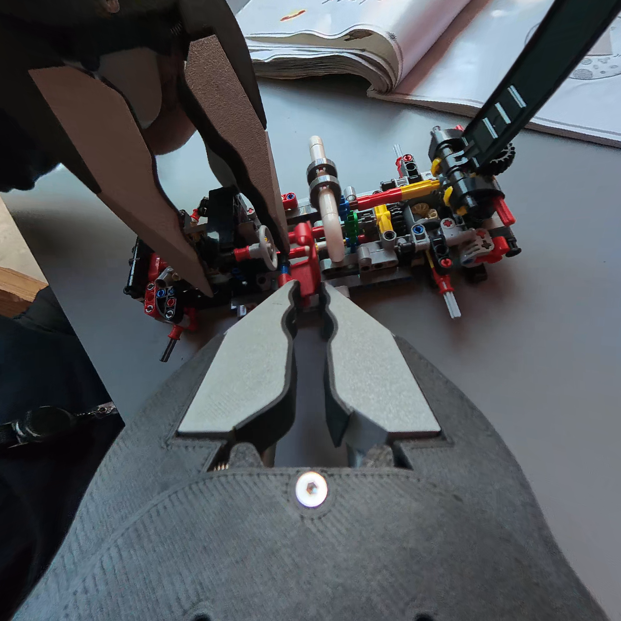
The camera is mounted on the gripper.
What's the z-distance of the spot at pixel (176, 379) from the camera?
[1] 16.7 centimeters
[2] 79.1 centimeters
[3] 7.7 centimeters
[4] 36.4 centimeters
3
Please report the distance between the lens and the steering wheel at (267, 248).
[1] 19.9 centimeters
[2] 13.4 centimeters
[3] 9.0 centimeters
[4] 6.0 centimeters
2
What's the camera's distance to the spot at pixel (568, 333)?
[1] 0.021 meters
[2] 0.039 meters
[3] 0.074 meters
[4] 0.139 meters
4
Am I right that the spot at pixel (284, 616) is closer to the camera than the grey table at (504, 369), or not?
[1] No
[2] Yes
2
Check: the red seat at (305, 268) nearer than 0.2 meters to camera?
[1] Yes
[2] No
1
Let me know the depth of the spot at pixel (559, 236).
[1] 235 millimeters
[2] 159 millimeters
2
